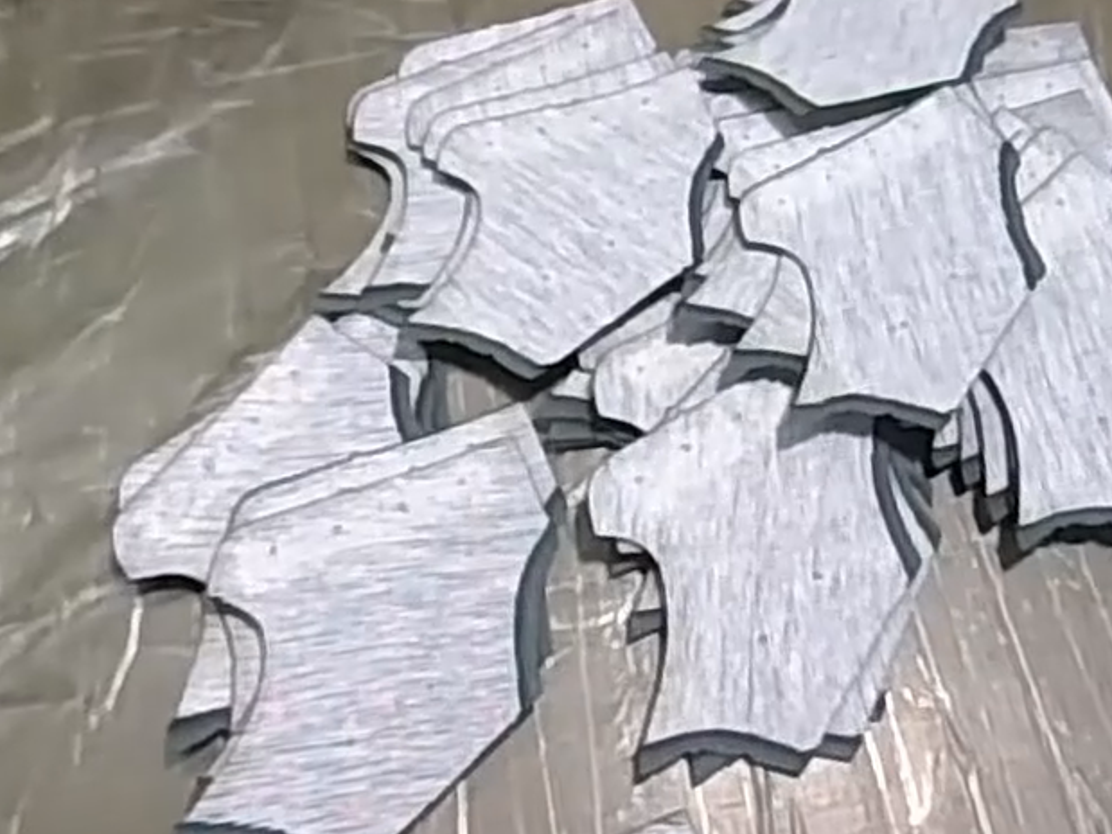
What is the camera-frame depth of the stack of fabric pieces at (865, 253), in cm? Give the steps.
Edge pixels: (853, 135), (950, 414)
Real size parallel to the image plane ≈ 11.0 cm
Size in pixels = √((950 - 853)² + (414 - 135)²) = 295 px
Focal length ≈ 1250 px
Depth = focal length · real size / size in pixels = 1250 · 11.0 / 295 = 46.6 cm
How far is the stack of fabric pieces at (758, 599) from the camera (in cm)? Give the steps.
Edge pixels: (774, 379), (774, 768)
Real size parallel to the image plane ≈ 13.0 cm
Size in pixels = 768 - 379 = 389 px
Depth = focal length · real size / size in pixels = 1250 · 13.0 / 389 = 41.8 cm
